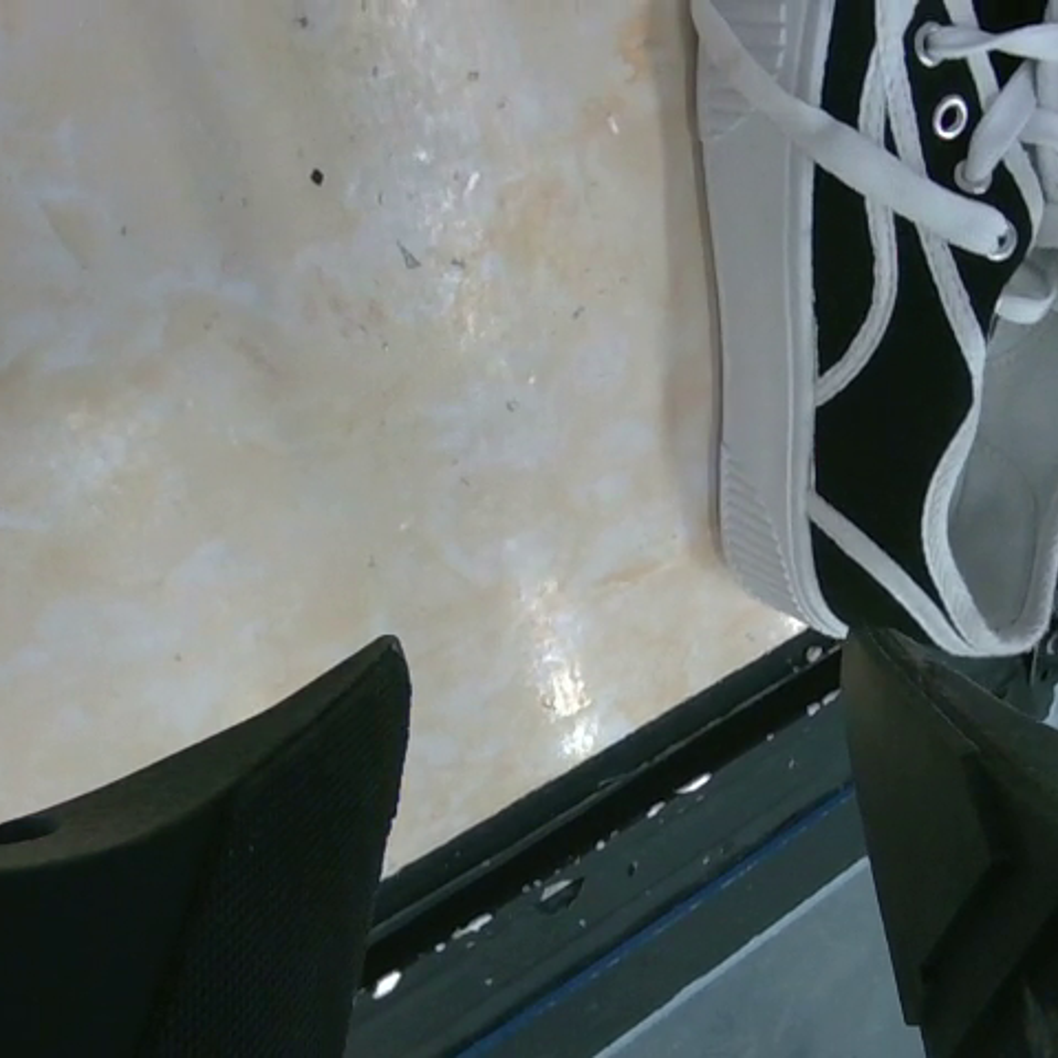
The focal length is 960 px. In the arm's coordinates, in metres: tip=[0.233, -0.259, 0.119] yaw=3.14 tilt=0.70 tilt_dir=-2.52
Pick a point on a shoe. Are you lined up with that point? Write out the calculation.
Shoe: at (922, 274)
Spot straight below the gripper: (389, 439)
Offset right in the image ≈ 0.108 m
Offset up in the image ≈ 0.036 m
Image right, in the arm's axes = (cos(yaw), sin(yaw)) = (cos(3.14), sin(3.14)) = (-1.000, 0.002)
Image up, in the arm's axes = (-sin(yaw), cos(yaw)) = (-0.002, -1.000)
Move = offset right × image right + offset up × image up = 0.108 × (-1.000, 0.002) + 0.036 × (-0.002, -1.000) = (-0.108, -0.036) m
Goal = tip + move = (0.233, -0.259) + (-0.108, -0.036) = (0.125, -0.295) m
Distance to move = √((-0.108)² + (-0.036)²) = 0.114 m
Lined up (within 0.02 m)? 0.114 ≥ 0.02, so no
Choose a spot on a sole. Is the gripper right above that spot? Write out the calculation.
Sole: at (761, 175)
Spot straight below the gripper: (389, 439)
Offset right in the image ≈ 0.087 m
Offset up in the image ≈ 0.056 m
Image right, in the arm's axes = (cos(yaw), sin(yaw)) = (cos(3.14), sin(3.14)) = (-1.000, 0.002)
Image up, in the arm's axes = (-sin(yaw), cos(yaw)) = (-0.002, -1.000)
Move = offset right × image right + offset up × image up = 0.087 × (-1.000, 0.002) + 0.056 × (-0.002, -1.000) = (-0.087, -0.056) m
Goal = tip + move = (0.233, -0.259) + (-0.087, -0.056) = (0.146, -0.315) m
Distance to move = √((-0.087)² + (-0.056)²) = 0.103 m
Lined up (within 0.02 m)? 0.103 ≥ 0.02, so no
